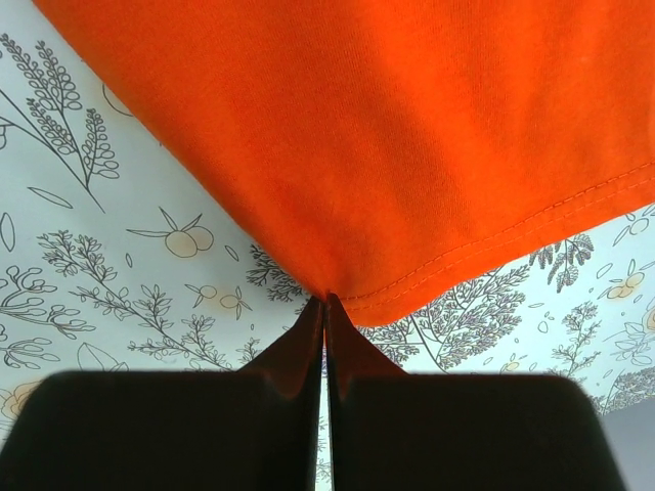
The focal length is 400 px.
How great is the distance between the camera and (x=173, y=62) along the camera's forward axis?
0.308 ft

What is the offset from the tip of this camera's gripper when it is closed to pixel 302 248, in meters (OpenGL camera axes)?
(-0.007, 0.020, 0.015)

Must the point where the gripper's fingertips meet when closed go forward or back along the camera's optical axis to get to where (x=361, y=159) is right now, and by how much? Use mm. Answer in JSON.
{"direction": "back", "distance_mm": 30}

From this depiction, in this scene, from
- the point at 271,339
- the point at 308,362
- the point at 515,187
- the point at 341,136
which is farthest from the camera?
the point at 271,339

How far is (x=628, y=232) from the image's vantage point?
0.533 feet

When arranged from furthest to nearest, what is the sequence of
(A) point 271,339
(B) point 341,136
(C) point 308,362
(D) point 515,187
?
(A) point 271,339 → (D) point 515,187 → (B) point 341,136 → (C) point 308,362

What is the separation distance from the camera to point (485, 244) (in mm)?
148

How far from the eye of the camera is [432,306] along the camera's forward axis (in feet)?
0.557

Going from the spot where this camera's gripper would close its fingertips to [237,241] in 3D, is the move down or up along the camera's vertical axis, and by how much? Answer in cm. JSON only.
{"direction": "up", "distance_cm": 2.2}

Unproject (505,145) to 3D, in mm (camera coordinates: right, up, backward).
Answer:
(55, 33, -125)

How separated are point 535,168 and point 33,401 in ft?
0.464

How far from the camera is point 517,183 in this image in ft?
0.441

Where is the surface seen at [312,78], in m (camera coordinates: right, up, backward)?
(-0.004, 0.044, -0.103)

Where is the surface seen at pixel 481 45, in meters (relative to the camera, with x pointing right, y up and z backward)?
(0.040, 0.054, -0.104)

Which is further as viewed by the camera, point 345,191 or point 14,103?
point 345,191

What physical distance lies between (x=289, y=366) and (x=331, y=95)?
0.070m

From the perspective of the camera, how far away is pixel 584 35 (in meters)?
0.107

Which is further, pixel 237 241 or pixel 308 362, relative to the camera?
pixel 237 241

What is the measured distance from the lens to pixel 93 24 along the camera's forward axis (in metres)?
0.086

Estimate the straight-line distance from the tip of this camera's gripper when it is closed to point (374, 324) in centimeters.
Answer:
2.5

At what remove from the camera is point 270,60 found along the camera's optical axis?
9.8 centimetres

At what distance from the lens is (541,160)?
0.130 m

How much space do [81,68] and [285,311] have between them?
0.100 meters

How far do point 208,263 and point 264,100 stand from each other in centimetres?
5.8

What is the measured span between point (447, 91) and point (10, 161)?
4.60 inches

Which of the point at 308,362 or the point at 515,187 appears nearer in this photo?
the point at 308,362

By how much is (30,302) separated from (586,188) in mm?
194
